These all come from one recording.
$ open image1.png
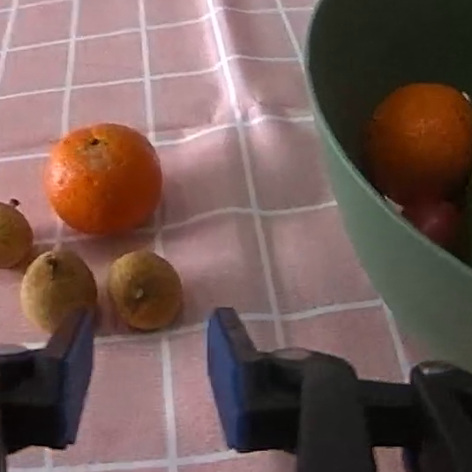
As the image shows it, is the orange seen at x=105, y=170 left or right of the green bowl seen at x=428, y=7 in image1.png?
Left
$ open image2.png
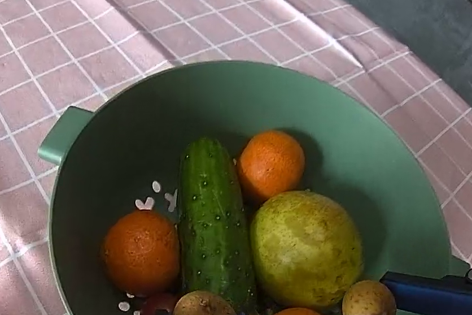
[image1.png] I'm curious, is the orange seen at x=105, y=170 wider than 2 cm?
Yes
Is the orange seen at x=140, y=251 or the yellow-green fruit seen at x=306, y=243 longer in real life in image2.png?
The yellow-green fruit
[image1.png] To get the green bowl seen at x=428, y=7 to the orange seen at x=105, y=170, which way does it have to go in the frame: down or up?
Down
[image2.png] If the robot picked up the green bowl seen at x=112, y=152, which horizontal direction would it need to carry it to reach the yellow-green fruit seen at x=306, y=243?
Right
